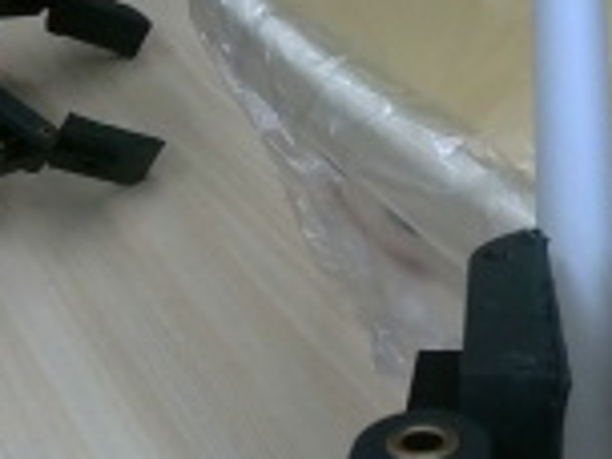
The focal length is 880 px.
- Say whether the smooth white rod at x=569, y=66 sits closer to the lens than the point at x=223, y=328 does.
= Yes
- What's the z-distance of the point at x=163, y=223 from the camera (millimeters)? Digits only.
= 378
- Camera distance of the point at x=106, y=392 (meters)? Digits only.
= 0.337
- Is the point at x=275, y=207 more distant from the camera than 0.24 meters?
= Yes
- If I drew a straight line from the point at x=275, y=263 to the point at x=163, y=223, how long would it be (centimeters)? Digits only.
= 5.3
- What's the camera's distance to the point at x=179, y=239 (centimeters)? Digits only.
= 37.2
